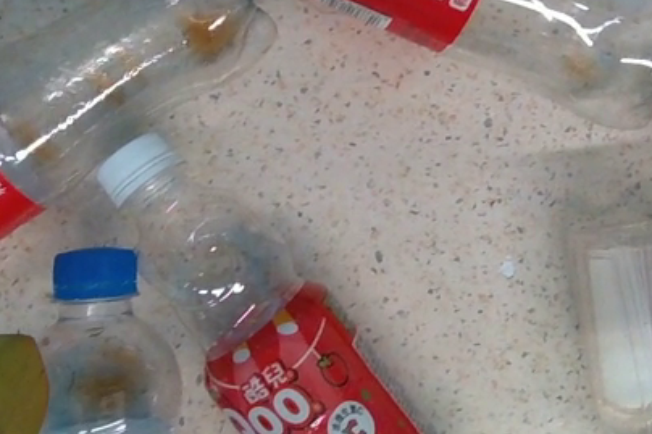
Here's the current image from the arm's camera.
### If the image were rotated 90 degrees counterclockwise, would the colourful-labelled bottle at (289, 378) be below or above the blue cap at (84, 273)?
Above.

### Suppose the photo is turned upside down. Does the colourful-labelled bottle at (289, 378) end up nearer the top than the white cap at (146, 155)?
Yes.

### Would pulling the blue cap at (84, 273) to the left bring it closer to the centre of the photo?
No.

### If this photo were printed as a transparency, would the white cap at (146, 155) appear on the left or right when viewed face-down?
Right.

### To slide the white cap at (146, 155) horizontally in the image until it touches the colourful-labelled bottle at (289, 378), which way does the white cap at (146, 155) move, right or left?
Right.

